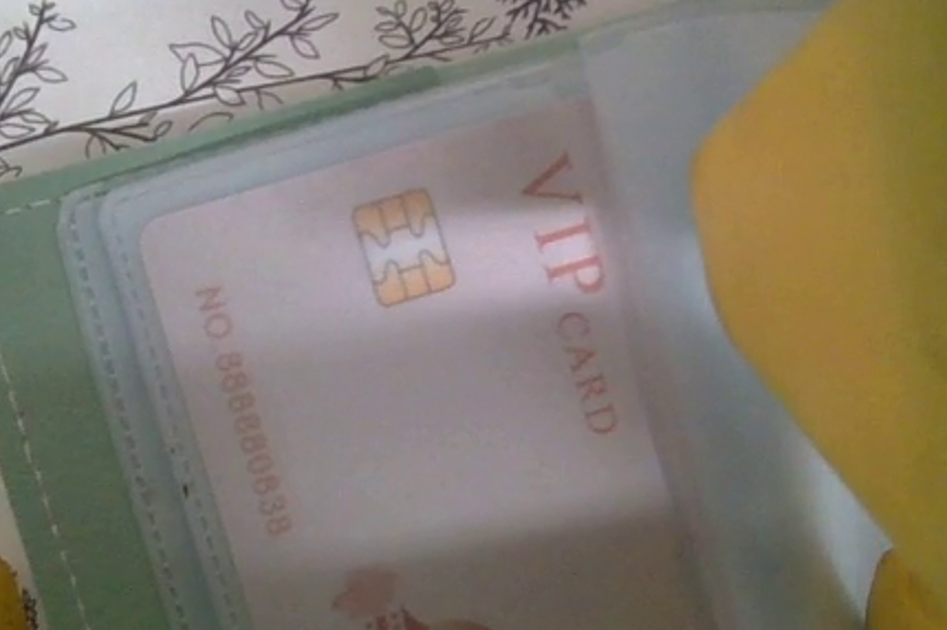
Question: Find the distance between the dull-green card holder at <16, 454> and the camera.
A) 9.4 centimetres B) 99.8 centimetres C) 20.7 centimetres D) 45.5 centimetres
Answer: A

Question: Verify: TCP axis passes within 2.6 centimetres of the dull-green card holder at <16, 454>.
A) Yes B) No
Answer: B

